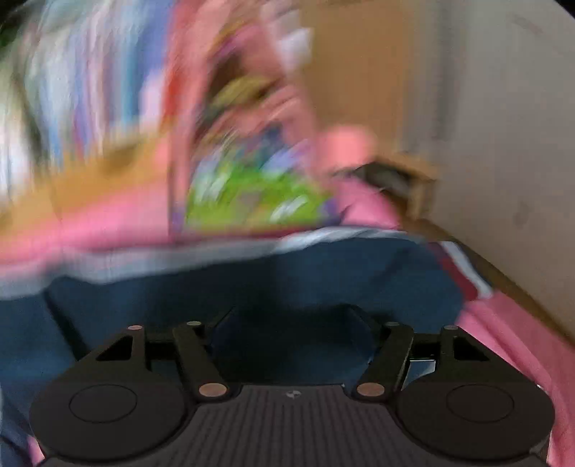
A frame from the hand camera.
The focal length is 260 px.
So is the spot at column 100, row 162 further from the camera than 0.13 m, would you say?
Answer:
Yes.
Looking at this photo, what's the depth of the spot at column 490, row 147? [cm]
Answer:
20.9 cm.
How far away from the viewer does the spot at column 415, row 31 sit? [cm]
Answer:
19.7 cm.
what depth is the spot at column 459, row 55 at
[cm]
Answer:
18.6 cm.
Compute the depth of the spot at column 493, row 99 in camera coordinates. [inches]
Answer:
7.1 in.
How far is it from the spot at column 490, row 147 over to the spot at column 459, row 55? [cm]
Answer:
10.2 cm.
